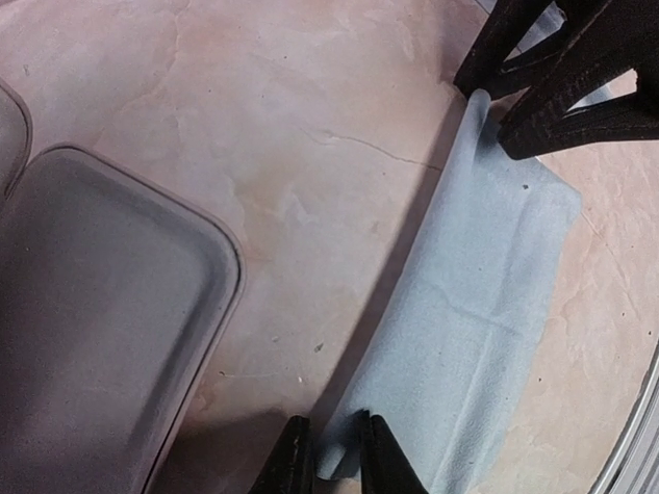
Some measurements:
Which of the surface at 608,160 and the surface at 153,265 is at the front, depth-wise?
The surface at 153,265
Which of the surface at 100,349 and the surface at 299,114 is at the front, depth-wise?
The surface at 100,349
Which of the surface at 491,476 and the surface at 627,131 is at the front, depth-wise?
The surface at 627,131
Estimate the true distance between the surface at 627,131 and the surface at 608,160.
About 0.088 meters
What's the z-distance of the surface at 249,89 from the camera?
About 0.106 meters
Between the surface at 491,476 and the surface at 299,114, how far is it?
About 0.144 meters
Estimate the real-world distance between the surface at 153,265 and the surface at 249,89.
About 0.060 meters
